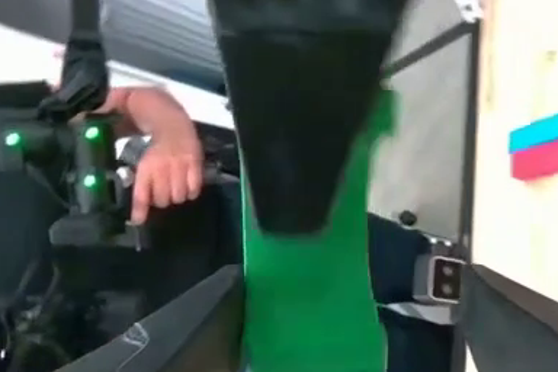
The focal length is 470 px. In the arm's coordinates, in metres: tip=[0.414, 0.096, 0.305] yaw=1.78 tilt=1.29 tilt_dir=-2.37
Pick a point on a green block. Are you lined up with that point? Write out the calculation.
Green block: at (313, 329)
Where the gripper would land if lowered straight down: (364, 288)
Error right in the picture: about -0.001 m
Error up in the picture: about -0.012 m
Picture right, in the arm's axes = (cos(yaw), sin(yaw)) = (cos(1.78), sin(1.78)) = (-0.208, 0.978)
Picture up, in the arm's axes = (-sin(yaw), cos(yaw)) = (-0.978, -0.208)
Move = error right * picture right + error up * picture up = -0.001 * (-0.208, 0.978) + (-0.012) * (-0.978, -0.208) = (0.012, 0.002) m
New position = tip + move = (0.414, 0.096) + (0.012, 0.002) = (0.426, 0.098) m
Length of the move = sqrt(0.012^2 + 0.002^2) = 0.012 m
Lined up (within 0.02 m)? 0.012 < 0.02, so yes
